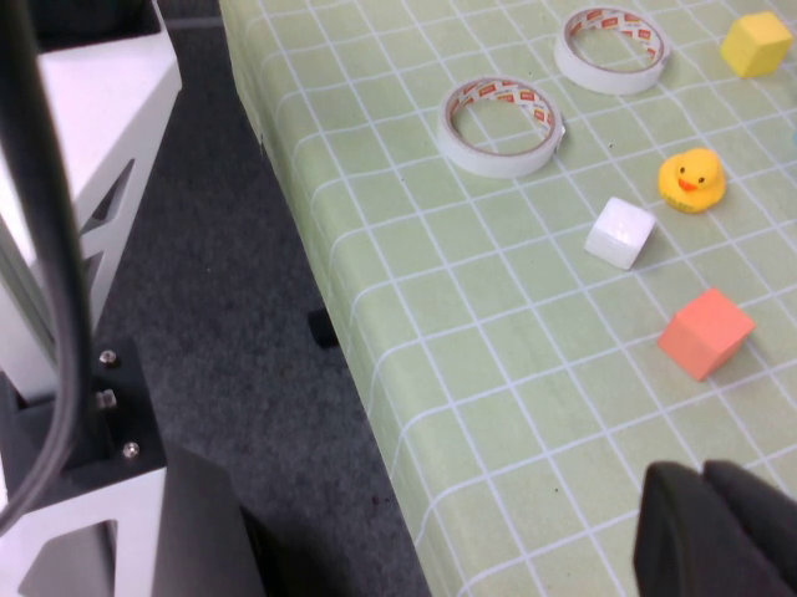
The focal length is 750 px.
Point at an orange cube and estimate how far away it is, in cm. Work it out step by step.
Pixel: (706, 332)
Endpoints: (678, 363), (732, 304)
Span in pixels = sqrt((732 - 678)^2 + (363 - 304)^2) = 80 px
True span ≈ 4.9 cm
Distance = focal length * true span / span in pixels = 750 * 4.9 / 80 = 45.9 cm
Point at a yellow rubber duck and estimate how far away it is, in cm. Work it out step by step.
Pixel: (690, 177)
Endpoints: (681, 154), (702, 209)
Span in pixels = sqrt((702 - 681)^2 + (209 - 154)^2) = 59 px
True span ≈ 4.2 cm
Distance = focal length * true span / span in pixels = 750 * 4.2 / 59 = 53.4 cm
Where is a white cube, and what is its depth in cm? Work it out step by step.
Pixel: (620, 230)
Endpoints: (606, 260), (633, 205)
Span in pixels = sqrt((633 - 606)^2 + (260 - 205)^2) = 61 px
True span ≈ 4.1 cm
Distance = focal length * true span / span in pixels = 750 * 4.1 / 61 = 50.4 cm
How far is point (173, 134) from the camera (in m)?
1.481
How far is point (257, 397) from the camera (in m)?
1.197
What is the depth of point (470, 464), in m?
0.445
